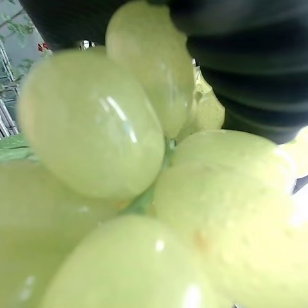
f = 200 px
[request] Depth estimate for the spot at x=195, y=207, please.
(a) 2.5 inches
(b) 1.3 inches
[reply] a
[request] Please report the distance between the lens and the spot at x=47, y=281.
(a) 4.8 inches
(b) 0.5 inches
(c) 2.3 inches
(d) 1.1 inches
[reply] c
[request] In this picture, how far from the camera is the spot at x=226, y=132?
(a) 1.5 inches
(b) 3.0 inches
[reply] b
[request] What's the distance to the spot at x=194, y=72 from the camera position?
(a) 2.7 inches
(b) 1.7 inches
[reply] a
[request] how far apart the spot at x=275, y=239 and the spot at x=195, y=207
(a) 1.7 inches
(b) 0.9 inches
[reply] b
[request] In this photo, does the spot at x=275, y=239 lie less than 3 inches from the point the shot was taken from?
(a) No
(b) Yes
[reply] b
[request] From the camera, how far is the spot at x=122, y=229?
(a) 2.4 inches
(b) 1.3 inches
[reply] a
